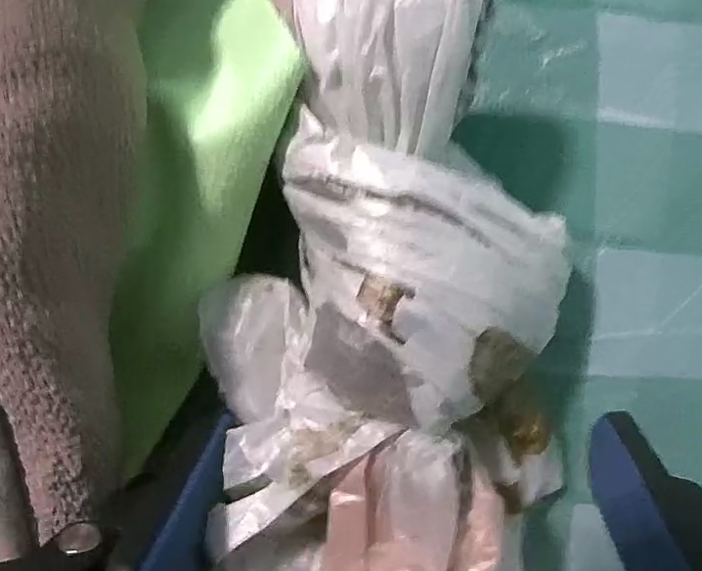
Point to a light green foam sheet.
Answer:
(211,144)

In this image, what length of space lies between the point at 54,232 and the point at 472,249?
6.6 cm

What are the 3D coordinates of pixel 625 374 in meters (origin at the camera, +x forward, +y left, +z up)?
(0.123, -0.060, -0.020)

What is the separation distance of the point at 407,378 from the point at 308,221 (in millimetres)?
30

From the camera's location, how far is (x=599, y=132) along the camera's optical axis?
5.02 inches

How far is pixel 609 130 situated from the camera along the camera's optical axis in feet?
0.417

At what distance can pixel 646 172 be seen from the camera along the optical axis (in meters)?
0.125

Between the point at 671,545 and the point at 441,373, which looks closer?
the point at 671,545

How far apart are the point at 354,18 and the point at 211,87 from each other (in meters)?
0.027

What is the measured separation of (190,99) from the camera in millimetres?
99

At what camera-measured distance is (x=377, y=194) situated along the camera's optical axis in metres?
0.094

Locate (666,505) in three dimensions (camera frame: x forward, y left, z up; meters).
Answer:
(0.077, -0.046, -0.033)

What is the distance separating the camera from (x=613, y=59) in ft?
0.419

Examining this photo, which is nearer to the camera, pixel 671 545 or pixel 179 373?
pixel 671 545

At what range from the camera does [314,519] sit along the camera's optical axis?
96 millimetres

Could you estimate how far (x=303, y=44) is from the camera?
9.5cm

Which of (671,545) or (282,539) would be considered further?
(282,539)

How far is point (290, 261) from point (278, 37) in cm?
4.5
